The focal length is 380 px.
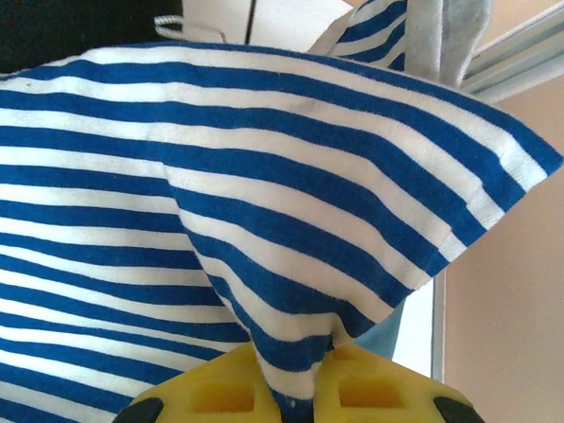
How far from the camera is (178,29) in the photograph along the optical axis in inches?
8.99

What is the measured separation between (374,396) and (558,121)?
1.220 feet

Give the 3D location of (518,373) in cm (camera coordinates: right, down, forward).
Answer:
(20.2, 13.9, 31.1)

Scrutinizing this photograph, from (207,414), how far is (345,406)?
0.085ft

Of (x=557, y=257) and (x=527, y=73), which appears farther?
(x=527, y=73)

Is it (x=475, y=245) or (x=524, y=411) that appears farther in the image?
(x=475, y=245)

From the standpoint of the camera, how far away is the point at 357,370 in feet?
0.233

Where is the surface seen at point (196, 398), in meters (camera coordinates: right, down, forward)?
(-0.015, 0.033, 0.065)

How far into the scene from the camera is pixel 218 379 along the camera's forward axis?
0.070m

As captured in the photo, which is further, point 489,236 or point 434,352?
point 489,236

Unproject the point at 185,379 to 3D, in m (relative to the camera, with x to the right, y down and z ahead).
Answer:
(-0.018, 0.031, 0.069)

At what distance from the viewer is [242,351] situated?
8.1 centimetres

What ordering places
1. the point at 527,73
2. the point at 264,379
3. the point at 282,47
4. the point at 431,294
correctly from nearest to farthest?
the point at 264,379
the point at 282,47
the point at 431,294
the point at 527,73

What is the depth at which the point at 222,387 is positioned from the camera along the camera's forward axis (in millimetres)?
70

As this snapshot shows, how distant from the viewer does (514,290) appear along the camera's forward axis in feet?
1.085

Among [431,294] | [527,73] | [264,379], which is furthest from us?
[527,73]

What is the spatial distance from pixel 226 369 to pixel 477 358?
34.3 centimetres

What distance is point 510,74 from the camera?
0.369m

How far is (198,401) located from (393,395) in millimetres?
35

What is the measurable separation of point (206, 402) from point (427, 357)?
0.897 ft

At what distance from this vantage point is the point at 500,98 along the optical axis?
386mm

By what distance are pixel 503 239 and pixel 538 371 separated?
0.116 metres

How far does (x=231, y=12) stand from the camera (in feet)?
0.827
